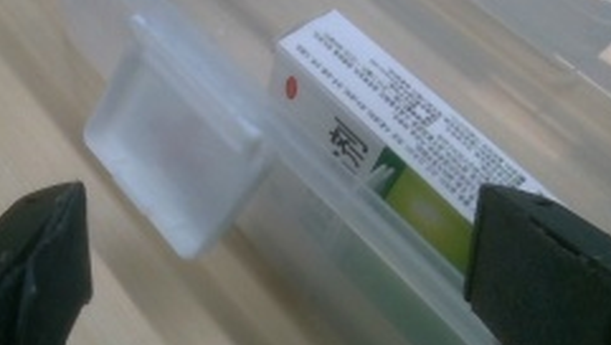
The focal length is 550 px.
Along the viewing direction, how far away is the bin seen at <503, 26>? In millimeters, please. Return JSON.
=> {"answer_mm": 345}
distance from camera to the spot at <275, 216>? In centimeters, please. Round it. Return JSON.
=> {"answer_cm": 22}
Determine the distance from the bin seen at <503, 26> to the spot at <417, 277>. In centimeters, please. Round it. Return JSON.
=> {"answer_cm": 24}
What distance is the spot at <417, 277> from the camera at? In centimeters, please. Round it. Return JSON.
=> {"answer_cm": 15}
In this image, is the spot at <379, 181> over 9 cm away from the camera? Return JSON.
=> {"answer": true}
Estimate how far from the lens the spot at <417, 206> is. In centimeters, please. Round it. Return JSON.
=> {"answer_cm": 18}
